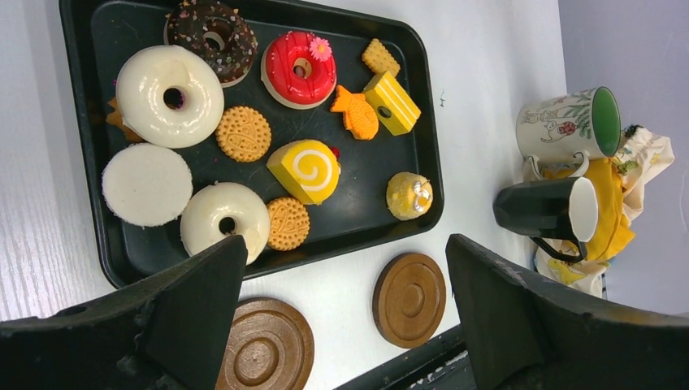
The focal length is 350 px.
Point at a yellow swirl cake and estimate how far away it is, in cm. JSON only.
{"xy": [305, 169], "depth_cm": 30.7}
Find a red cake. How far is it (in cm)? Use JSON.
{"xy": [299, 69], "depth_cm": 33.4}
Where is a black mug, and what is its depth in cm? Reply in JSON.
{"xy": [543, 209], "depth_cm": 45.1}
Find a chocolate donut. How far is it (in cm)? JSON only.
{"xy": [211, 31], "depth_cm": 28.1}
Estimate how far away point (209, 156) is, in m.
0.293
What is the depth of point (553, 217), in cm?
44.1
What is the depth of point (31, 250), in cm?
22.9
